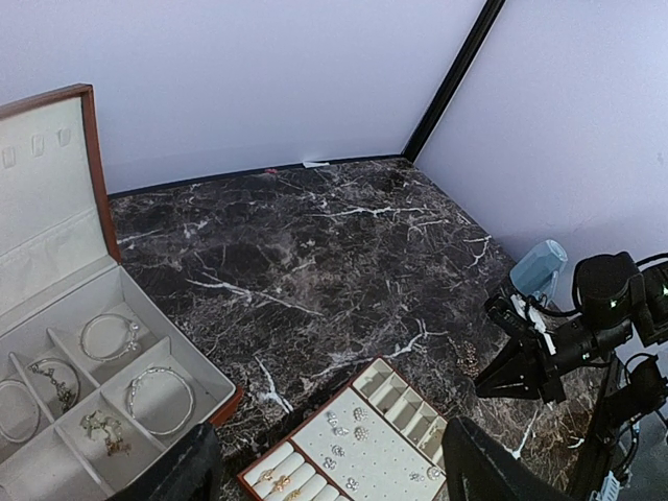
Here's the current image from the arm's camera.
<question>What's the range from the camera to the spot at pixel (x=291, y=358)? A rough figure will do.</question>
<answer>Approximately 38 cm.</answer>
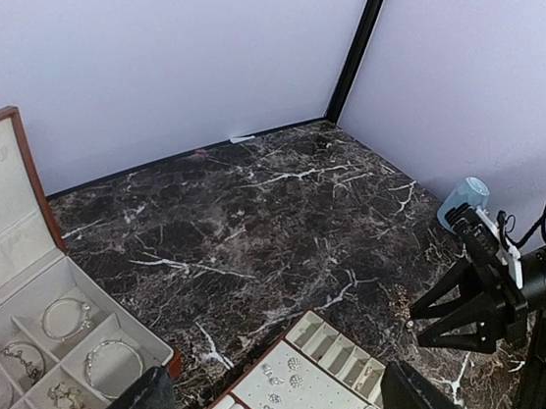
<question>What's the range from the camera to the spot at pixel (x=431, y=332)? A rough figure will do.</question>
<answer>Approximately 27 cm.</answer>
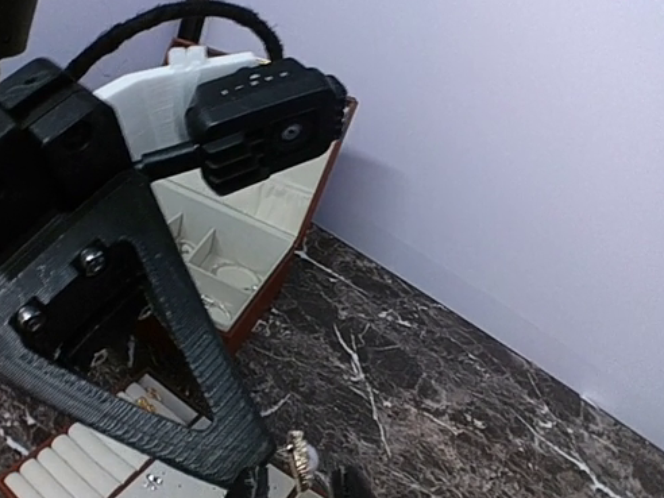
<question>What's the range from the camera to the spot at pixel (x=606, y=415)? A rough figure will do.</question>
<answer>Approximately 54 cm.</answer>
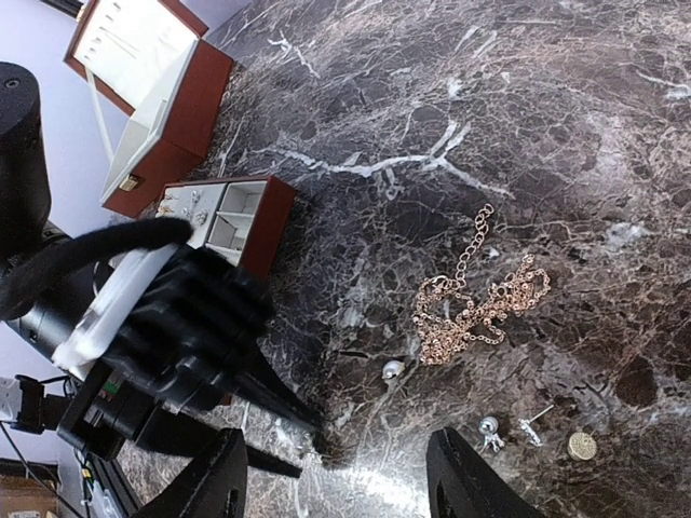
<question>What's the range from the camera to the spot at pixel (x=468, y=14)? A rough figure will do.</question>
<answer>Approximately 19 cm.</answer>
